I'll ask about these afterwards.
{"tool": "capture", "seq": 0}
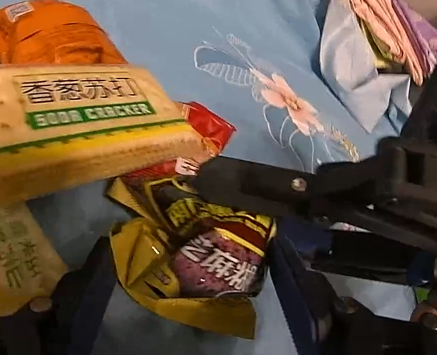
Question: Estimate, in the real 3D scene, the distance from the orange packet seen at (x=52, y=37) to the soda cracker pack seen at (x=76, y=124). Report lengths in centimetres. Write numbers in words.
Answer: six centimetres

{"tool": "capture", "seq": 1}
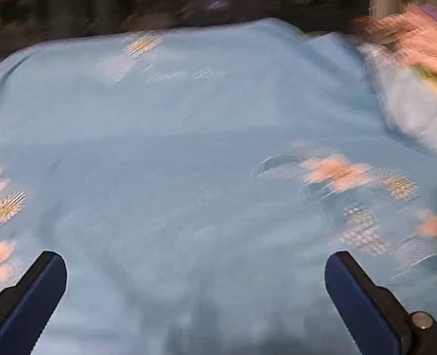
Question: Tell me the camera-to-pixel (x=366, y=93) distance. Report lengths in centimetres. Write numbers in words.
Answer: sixty-one centimetres

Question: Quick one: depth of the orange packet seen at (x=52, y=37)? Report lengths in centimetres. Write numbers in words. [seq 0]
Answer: thirteen centimetres

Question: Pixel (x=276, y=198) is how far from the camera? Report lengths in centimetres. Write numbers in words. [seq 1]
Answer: forty-one centimetres

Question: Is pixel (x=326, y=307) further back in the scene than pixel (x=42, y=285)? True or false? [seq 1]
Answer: true

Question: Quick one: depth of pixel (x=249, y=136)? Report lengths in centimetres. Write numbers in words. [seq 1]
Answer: fifty-seven centimetres

